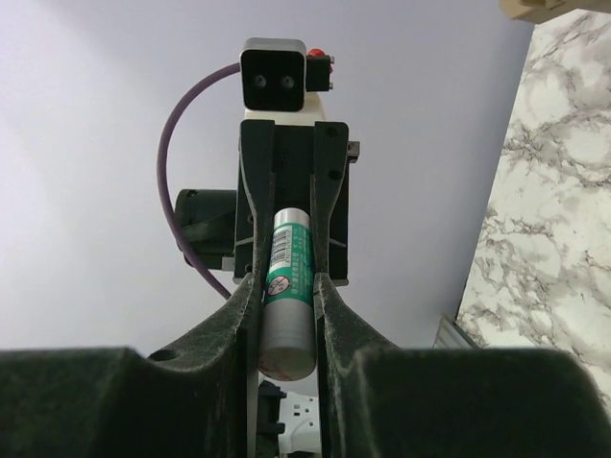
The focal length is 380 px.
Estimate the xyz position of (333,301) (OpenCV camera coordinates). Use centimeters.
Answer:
(0.8, 2.1, 11.0)

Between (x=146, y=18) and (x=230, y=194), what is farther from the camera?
(x=146, y=18)

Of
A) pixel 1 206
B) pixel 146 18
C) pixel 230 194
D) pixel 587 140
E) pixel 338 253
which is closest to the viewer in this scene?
pixel 338 253

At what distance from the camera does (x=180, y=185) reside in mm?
709

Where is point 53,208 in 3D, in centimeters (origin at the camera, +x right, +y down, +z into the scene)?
(-48.1, -3.8, 71.5)

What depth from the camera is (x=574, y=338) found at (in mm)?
456

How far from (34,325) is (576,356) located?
0.942 metres

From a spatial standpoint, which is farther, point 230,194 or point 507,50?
point 507,50

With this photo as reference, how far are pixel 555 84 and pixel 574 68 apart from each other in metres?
0.034

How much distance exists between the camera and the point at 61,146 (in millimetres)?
691

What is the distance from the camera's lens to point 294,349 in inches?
4.39

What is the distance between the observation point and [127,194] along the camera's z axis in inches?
28.07

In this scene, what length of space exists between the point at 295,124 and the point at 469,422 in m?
0.244

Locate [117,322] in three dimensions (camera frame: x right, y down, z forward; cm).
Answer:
(-38.7, 19.2, 77.2)

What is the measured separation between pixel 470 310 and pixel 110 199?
28.05 inches

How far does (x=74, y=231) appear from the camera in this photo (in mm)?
726

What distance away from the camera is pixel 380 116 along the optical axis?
709mm

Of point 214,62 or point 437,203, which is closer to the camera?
point 214,62

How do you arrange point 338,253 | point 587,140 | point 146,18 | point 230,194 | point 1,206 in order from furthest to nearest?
point 1,206 → point 146,18 → point 587,140 → point 230,194 → point 338,253

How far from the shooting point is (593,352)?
0.429 m

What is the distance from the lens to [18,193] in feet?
2.318

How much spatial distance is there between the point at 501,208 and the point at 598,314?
260mm

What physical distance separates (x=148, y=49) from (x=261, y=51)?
1.756 feet
